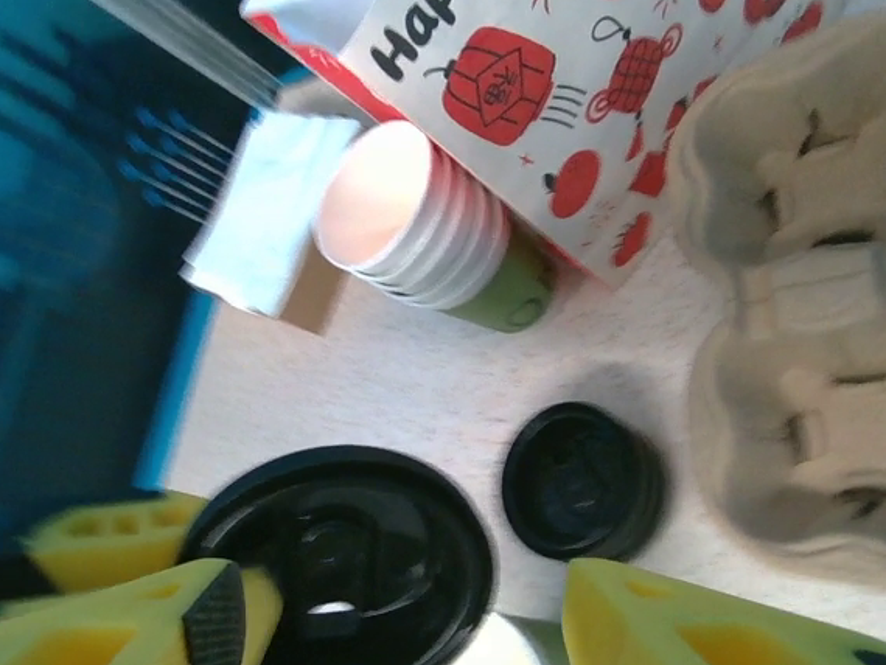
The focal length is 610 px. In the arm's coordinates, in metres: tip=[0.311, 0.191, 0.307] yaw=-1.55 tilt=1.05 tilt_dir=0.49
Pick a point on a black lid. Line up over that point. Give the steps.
Black lid: pixel (373, 546)
Where the gripper would land: (764, 615)
Error right in the image ≈ -0.052 m
Error up in the image ≈ 0.016 m
Image right, in the arm's axes = (cos(yaw), sin(yaw)) = (cos(-1.55), sin(-1.55)) = (0.021, -1.000)
Image up, in the arm's axes = (-sin(yaw), cos(yaw)) = (1.000, 0.021)
Move = error right · image right + error up · image up = -0.052 · (0.021, -1.000) + 0.016 · (1.000, 0.021) = (0.015, 0.052) m
New position = tip + move = (0.311, 0.191) + (0.015, 0.052) = (0.326, 0.243) m
Distance to move = √(0.015² + 0.052²) = 0.054 m
Lined up before moving (within 0.02 m)? 0.054 ≥ 0.02, so no
